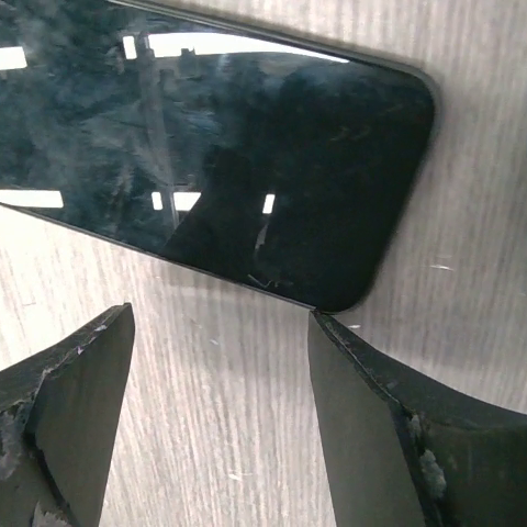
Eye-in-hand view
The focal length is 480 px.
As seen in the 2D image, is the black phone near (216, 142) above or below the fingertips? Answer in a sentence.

The black phone near (216, 142) appears above the fingertips in the 2D image.

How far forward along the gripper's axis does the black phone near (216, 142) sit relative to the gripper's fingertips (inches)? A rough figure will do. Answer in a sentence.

The fingertips would come level with the black phone near (216, 142) after a forward move of 1 in.

